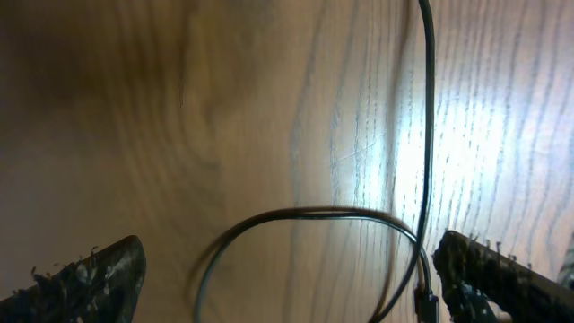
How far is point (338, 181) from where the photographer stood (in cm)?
20.6

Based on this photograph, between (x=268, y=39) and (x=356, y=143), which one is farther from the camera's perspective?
(x=356, y=143)

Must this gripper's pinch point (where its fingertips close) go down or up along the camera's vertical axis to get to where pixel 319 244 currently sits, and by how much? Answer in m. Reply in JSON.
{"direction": "down", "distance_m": 0.030}

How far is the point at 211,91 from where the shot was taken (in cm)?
18.4

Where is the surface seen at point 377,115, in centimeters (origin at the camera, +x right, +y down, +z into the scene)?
(6.1, -2.9, 19.1)

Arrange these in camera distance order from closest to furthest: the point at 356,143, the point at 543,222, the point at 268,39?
1. the point at 268,39
2. the point at 356,143
3. the point at 543,222

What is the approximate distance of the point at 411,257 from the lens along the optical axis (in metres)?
0.230

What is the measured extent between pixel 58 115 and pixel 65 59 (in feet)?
0.119

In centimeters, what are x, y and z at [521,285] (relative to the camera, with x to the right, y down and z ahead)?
(5.1, 2.7, 6.2)

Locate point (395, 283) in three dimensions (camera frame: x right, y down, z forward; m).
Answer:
(0.092, 0.102, 0.238)

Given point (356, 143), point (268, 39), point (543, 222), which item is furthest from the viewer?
point (543, 222)

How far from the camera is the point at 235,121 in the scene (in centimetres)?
19.0

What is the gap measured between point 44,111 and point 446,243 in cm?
23.2

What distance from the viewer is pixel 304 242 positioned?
222 mm

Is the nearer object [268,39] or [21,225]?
[268,39]

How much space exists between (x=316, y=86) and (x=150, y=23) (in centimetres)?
10.5

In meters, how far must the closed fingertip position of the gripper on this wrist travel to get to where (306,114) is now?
0.116

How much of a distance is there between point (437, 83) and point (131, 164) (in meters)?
0.209

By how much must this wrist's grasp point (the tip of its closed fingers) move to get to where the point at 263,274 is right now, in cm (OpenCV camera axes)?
(-1.7, 5.7, 13.6)

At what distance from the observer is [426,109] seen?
0.626 ft

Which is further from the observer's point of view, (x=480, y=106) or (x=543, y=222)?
(x=543, y=222)

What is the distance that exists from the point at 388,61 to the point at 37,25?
0.210 m

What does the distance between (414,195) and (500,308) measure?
0.153 meters

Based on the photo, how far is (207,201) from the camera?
8.21 inches

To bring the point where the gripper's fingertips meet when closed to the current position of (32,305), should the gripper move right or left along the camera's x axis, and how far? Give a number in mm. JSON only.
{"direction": "left", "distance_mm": 49}

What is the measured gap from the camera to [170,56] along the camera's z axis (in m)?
0.176

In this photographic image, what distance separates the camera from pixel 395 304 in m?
0.245
